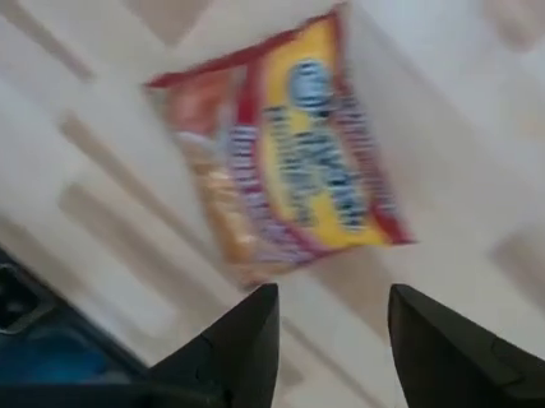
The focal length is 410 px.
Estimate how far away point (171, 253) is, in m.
0.277
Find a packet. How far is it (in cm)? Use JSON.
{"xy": [262, 112], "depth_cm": 20.4}
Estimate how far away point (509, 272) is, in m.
0.265
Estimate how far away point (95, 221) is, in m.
0.274
